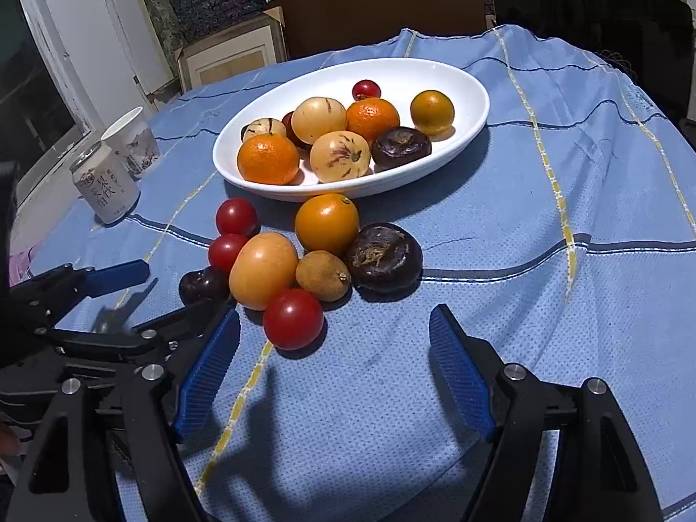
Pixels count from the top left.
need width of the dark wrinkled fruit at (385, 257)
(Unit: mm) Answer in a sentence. The width across the dark wrinkled fruit at (385, 257) works out to 41 mm.
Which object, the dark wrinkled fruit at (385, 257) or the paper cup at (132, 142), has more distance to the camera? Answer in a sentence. Between the dark wrinkled fruit at (385, 257) and the paper cup at (132, 142), the object deeper in the scene is the paper cup.
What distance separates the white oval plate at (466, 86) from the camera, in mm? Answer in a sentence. From the viewpoint of this photo, the white oval plate at (466, 86) is 258 mm away.
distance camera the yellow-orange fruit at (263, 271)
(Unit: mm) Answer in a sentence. The camera sees the yellow-orange fruit at (263, 271) at a depth of 155 mm.
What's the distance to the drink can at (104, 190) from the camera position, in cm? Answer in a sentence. Measured from the camera, the drink can at (104, 190) is 28.3 cm away.
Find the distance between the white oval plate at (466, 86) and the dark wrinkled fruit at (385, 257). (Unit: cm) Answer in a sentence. As the crow flies, the white oval plate at (466, 86) to the dark wrinkled fruit at (385, 257) is 20.7 cm.
